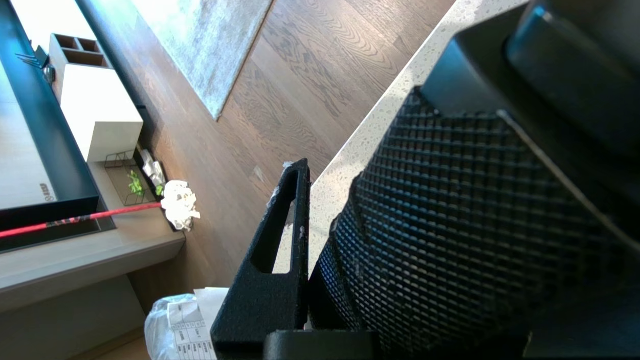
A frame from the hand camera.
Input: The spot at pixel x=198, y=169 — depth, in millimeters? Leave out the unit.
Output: 2240
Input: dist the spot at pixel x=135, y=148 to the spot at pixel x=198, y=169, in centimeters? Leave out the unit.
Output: 81.7
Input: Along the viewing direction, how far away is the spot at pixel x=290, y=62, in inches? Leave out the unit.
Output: 62.8
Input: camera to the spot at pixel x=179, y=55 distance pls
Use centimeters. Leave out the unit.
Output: 218.3
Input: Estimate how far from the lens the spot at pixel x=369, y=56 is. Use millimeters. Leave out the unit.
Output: 1328
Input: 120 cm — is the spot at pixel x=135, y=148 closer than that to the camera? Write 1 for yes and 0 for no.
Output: 0
